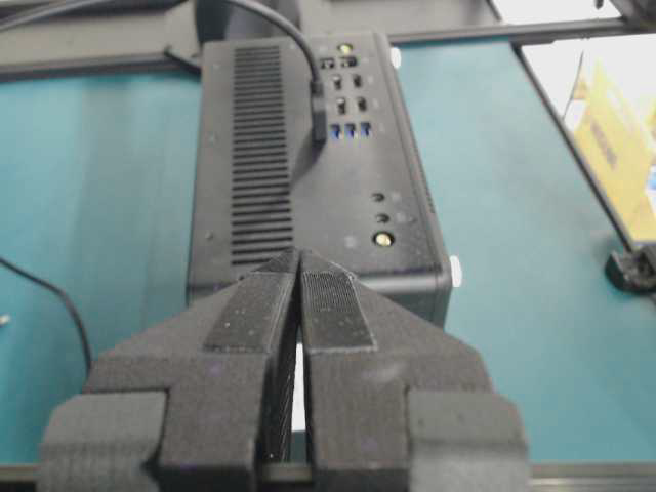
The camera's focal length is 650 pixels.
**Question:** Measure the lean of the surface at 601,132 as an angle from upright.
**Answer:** 90°

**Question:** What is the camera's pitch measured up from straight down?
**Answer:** 44°

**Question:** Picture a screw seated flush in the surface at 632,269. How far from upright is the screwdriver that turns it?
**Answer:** 14°

